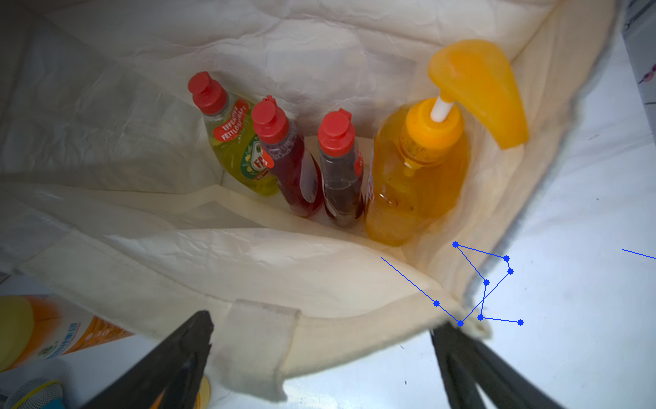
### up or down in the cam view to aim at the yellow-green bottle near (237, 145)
Up.

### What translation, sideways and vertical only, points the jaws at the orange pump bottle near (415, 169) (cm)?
6.8 centimeters right / 2.9 centimeters up.

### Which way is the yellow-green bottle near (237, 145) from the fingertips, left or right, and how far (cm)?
9.5 centimeters left.

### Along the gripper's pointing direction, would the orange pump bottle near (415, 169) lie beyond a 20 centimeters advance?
No.

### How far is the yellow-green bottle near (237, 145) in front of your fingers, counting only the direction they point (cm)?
19.1 centimeters.

